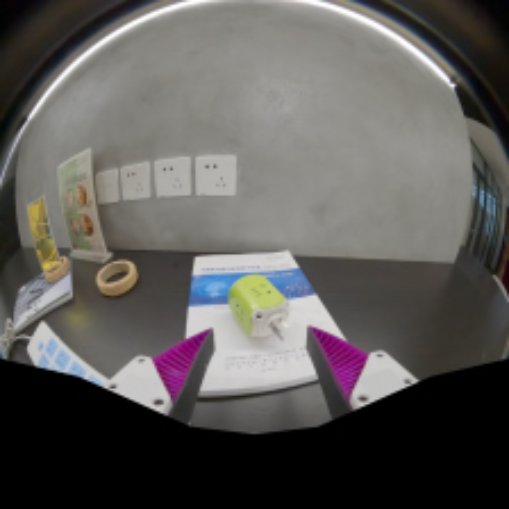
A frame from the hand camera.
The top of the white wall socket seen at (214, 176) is 22.1 centimeters above the table.
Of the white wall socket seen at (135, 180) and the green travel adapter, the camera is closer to the green travel adapter.
